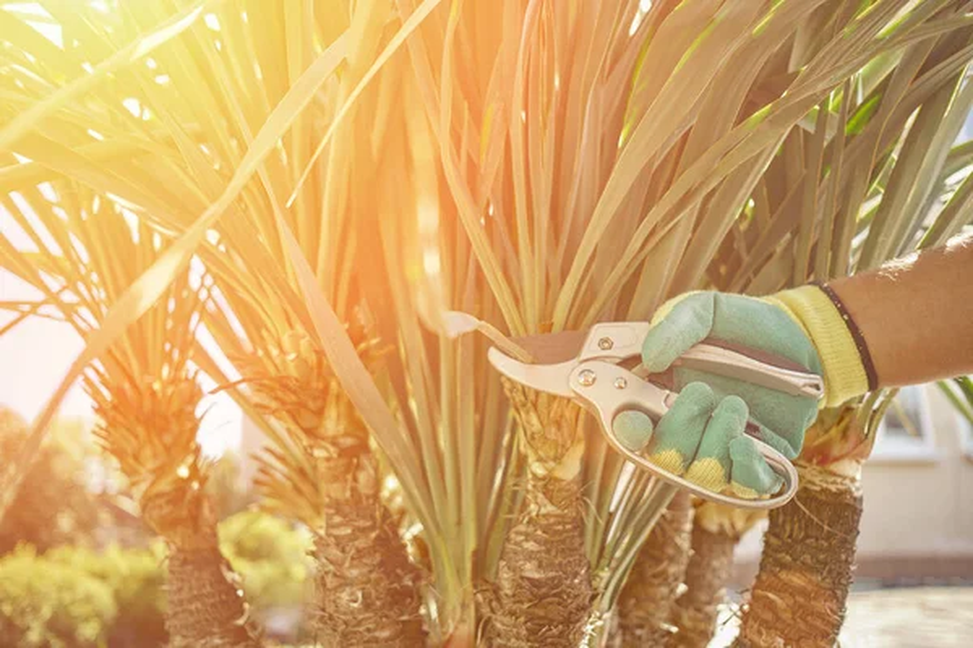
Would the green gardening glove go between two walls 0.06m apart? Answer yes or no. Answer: no
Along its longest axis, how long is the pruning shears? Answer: 0.199m
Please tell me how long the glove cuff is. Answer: 0.075m
